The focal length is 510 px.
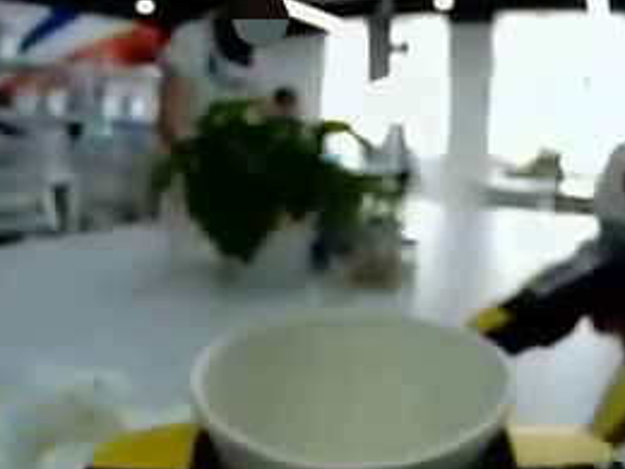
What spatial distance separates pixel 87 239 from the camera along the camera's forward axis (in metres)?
1.162

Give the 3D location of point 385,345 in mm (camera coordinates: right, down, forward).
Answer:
(19, 30, 135)

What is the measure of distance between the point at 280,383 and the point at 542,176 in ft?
13.199

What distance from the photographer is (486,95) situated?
16.935 ft

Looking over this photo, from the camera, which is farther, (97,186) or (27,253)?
(97,186)

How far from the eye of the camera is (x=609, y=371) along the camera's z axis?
1.637 feet

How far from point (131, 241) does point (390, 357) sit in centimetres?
111.1

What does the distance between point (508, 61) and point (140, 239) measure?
4.914m

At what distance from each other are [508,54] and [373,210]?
4974mm

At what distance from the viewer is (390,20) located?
6.662ft

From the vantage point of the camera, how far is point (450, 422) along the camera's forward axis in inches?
4.83

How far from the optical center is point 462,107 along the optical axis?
17.437 feet

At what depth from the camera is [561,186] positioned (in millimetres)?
3085

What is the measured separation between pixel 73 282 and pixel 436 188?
5066 millimetres

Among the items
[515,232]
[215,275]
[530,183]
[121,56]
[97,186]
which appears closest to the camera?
[215,275]

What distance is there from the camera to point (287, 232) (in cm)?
82.1

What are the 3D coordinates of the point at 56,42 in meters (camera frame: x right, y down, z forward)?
(-2.764, -2.003, 4.710)

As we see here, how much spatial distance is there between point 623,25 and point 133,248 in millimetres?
5257

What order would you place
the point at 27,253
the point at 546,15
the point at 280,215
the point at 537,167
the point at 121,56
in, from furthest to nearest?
the point at 121,56
the point at 546,15
the point at 537,167
the point at 27,253
the point at 280,215

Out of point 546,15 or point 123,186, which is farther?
point 546,15

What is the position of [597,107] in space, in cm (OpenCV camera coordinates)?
(289.2, -127.2, 452.6)

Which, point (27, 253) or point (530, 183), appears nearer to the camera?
point (27, 253)

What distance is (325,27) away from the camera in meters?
5.805
